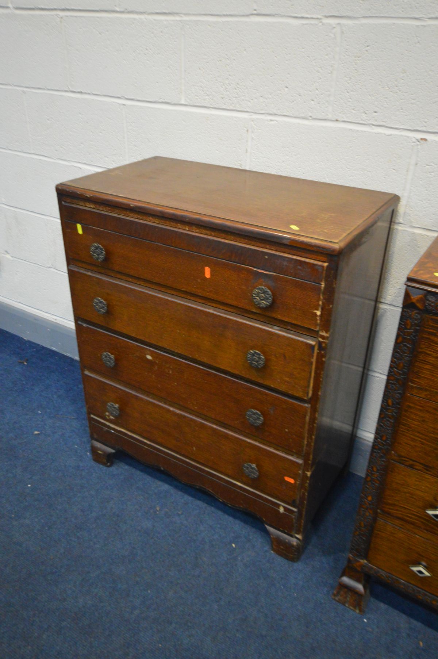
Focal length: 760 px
Please report the distance between the lens and the top drawer @ (200, 270).
about 5.1 feet
What is the distance between the top drawer @ (200, 270) and the bottom drawer @ (196, 439), measured point to point?
about 1.4 feet
Estimate how far from the lens the oak chest of drawers @ (225, 325) is.
about 5.2 feet
